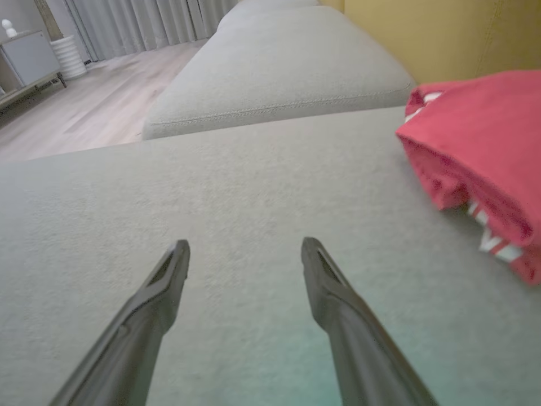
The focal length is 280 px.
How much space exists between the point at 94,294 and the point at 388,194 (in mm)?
222

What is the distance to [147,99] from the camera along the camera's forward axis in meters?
1.795

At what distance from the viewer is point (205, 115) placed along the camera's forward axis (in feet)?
1.731

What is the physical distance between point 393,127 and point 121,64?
10.912ft

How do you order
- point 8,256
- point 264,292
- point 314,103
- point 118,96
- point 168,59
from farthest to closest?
1. point 168,59
2. point 118,96
3. point 314,103
4. point 8,256
5. point 264,292

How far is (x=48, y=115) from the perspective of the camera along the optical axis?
1882 mm

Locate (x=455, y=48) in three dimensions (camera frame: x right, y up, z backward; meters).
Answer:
(0.290, 0.242, -0.474)

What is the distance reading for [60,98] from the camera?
7.140 feet

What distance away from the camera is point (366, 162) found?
0.842 feet

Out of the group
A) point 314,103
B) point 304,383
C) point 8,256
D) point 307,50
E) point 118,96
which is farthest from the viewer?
point 118,96

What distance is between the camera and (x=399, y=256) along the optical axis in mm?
175

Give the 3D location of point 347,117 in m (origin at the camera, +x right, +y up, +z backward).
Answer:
(0.090, 0.100, -0.345)

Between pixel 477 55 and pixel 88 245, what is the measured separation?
1.864 ft

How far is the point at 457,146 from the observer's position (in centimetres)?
18.6

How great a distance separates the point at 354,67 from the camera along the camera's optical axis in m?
0.556

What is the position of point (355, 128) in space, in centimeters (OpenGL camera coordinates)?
(9.1, 8.0, -31.7)

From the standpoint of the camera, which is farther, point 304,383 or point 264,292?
point 264,292

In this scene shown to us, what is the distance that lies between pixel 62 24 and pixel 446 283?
4.056 m

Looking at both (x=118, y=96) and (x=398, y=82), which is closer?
(x=398, y=82)

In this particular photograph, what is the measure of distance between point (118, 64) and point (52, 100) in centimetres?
90.1

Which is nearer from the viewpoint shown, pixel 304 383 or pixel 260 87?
pixel 304 383

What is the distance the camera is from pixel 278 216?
21.0cm

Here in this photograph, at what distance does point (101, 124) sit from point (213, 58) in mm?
1182
